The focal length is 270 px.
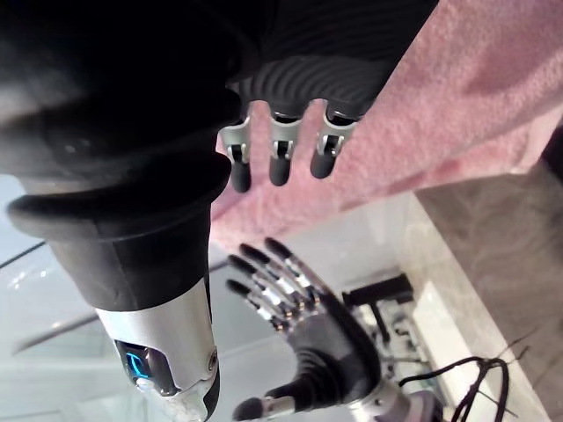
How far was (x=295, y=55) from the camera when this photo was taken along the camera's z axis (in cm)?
7.3

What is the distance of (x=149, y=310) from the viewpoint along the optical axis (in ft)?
0.237

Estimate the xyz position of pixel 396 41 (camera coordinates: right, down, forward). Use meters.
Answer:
(0.033, -0.049, 0.073)

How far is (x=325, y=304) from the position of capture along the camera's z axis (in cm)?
27.0

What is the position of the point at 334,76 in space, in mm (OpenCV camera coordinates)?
(19, -46, 84)

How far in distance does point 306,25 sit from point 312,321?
0.260 m

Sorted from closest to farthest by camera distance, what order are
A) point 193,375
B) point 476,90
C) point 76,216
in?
1. point 76,216
2. point 193,375
3. point 476,90

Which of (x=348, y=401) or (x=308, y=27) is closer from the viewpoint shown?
(x=308, y=27)

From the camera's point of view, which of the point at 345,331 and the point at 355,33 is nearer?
the point at 355,33

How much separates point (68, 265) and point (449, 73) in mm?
307

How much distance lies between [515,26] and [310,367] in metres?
0.347

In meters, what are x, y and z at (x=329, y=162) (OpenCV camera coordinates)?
(0.038, -0.041, 0.186)

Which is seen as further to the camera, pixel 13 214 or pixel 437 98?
pixel 437 98

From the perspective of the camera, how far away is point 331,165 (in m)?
0.191

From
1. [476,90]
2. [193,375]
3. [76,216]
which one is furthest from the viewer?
[476,90]

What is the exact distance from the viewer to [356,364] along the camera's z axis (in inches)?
9.94

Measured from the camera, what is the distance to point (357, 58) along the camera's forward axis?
78mm

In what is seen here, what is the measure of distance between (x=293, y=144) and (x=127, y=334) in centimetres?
13.6

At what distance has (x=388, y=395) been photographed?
263mm

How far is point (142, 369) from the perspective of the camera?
0.273ft

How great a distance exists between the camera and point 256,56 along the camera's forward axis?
61mm

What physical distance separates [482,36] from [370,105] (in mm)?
197

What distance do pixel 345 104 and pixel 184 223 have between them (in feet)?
0.257
